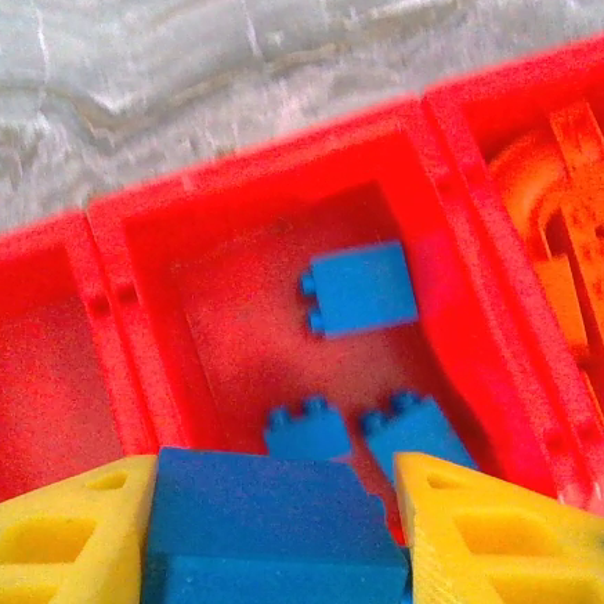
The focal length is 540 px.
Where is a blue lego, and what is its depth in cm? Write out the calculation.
Location: (256, 535)
Endpoints: (150, 531), (398, 549)
Apparent size = √((398 − 150)² + (549 − 531)²) = 249 px
Actual size ≈ 3.6 cm
Distance = focal length × actual size ÷ apparent size = 540 × 3.6 ÷ 249 = 7.8 cm
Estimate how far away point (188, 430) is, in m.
0.17
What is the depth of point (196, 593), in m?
0.07
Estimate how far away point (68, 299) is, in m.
0.25
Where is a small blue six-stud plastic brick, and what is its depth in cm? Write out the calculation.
Location: (315, 436)
Endpoints: (267, 427), (346, 427)
Apparent size = 346 − 267 = 79 px
Actual size ≈ 3.1 cm
Distance = focal length × actual size ÷ apparent size = 540 × 3.1 ÷ 79 = 21.2 cm
